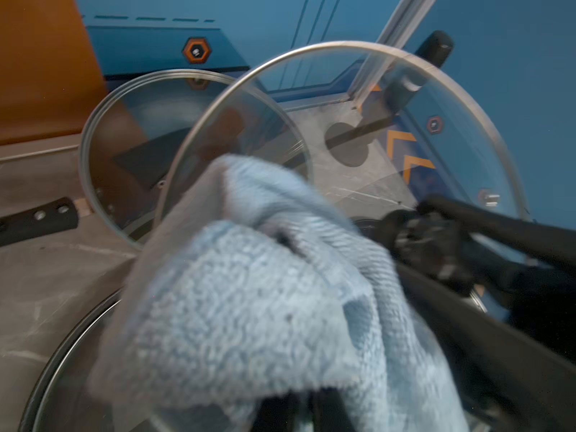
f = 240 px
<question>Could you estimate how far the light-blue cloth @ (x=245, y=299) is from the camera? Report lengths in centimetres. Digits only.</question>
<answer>6</answer>
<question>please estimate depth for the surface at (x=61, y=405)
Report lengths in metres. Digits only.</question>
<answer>0.27</answer>
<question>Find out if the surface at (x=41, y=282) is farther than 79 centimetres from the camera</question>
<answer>Nope.</answer>
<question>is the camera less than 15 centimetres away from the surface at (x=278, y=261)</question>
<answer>Yep.</answer>
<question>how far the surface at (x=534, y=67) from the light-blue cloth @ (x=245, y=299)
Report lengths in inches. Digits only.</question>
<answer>24</answer>
